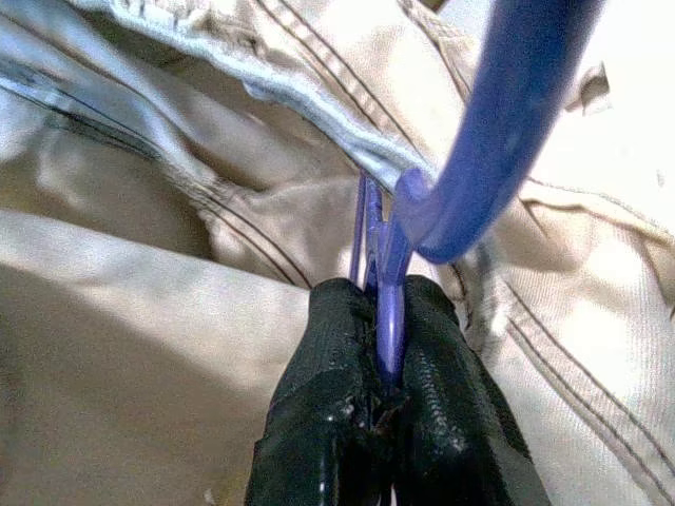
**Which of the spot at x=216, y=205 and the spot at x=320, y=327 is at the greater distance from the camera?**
The more distant is the spot at x=216, y=205.

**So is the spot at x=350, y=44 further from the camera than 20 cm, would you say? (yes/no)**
no

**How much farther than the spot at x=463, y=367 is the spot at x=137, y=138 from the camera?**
Around 9.9 cm, I think.

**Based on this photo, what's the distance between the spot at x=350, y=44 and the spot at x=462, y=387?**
Roughly 9.2 cm.

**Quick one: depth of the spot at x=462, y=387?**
Close to 6.1 cm.

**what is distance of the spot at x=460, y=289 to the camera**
It's 11.8 cm away.

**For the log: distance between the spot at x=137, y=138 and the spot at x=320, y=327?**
Straight line: 13.1 cm.

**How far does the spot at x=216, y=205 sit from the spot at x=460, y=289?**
The distance is about 9.5 cm.

